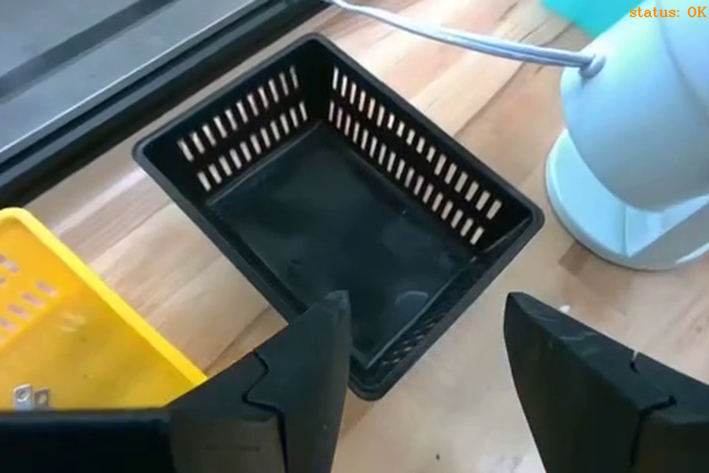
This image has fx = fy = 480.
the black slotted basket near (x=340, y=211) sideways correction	3.6 cm left
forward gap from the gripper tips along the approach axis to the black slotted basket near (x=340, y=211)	15.6 cm
